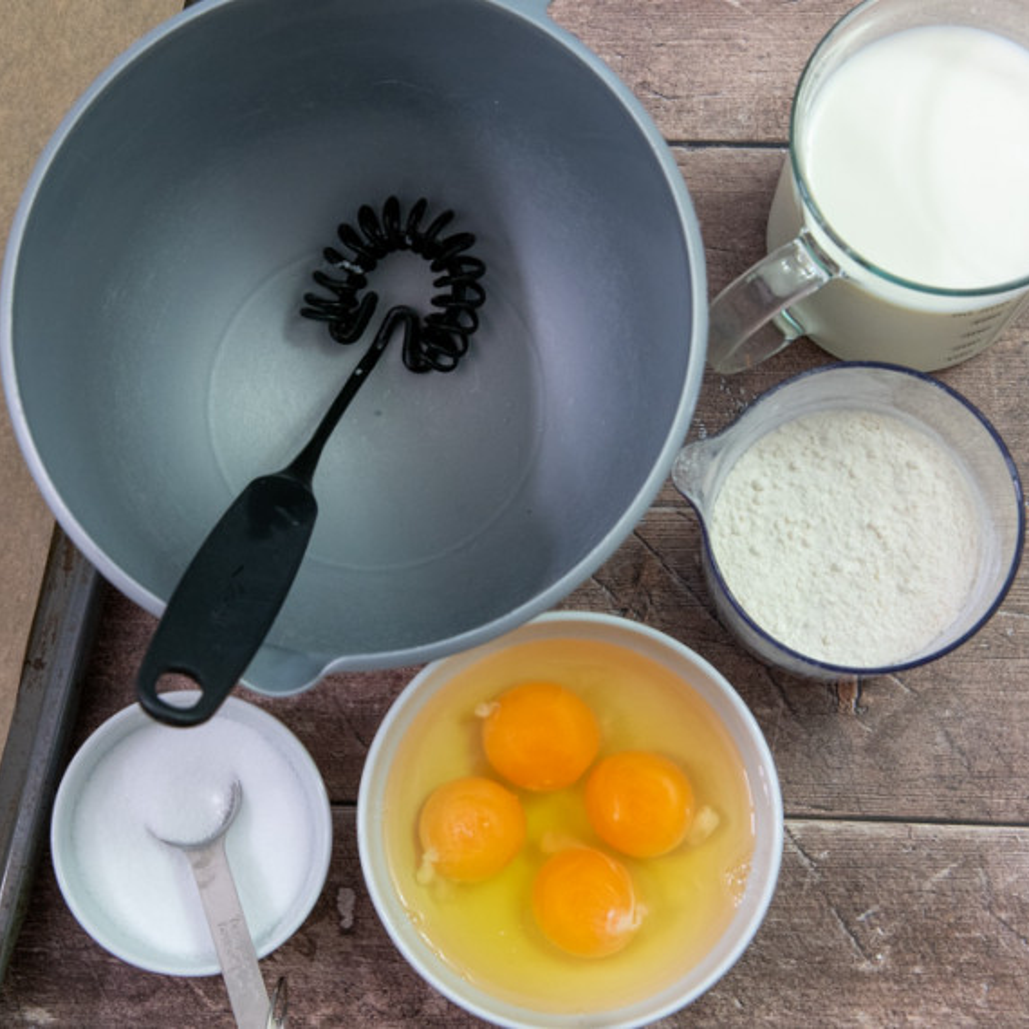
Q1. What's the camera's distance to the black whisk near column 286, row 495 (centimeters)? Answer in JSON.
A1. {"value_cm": 48.3}

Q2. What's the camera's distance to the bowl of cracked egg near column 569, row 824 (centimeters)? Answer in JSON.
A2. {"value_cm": 56.0}

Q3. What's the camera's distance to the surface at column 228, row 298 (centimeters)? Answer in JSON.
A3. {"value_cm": 54.9}

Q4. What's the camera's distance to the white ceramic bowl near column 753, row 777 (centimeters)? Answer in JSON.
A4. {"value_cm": 53.8}

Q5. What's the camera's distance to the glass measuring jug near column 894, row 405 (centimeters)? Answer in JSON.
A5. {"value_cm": 54.3}

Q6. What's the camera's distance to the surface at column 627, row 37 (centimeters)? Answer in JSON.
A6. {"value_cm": 59.0}

